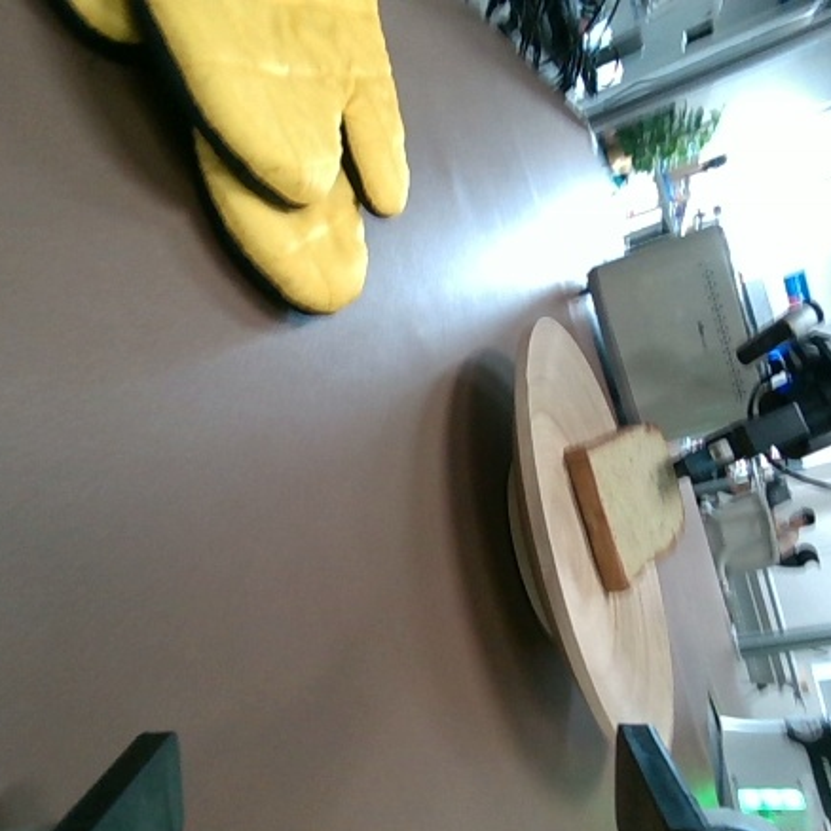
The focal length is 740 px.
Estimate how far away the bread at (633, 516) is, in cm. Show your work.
Physical span ≈ 10.0 cm
Opposite edges: (611, 436), (647, 562)
Span in pixels = √((647 - 611)² + (562 - 436)²) = 131 px
Depth = focal length × physical span / span in pixels = 740 × 10.0 / 131 = 56.5 cm
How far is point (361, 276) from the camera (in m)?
0.311
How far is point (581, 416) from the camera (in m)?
0.589
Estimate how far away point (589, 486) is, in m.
0.523
